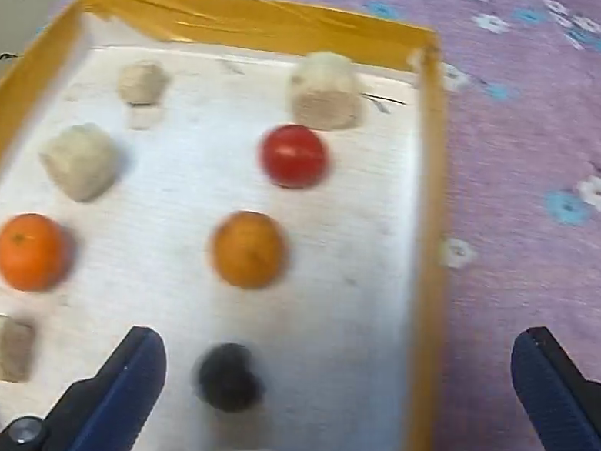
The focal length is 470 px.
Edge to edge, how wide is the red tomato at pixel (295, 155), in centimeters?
It's about 3.3 cm across.
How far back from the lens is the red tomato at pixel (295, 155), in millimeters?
214 mm from the camera.
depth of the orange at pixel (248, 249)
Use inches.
About 7.2 in.
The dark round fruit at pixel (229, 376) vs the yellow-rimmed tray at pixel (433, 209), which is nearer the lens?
The dark round fruit, it seems.
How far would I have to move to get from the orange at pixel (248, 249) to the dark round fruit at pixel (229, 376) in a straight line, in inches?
It's about 2.0 in.
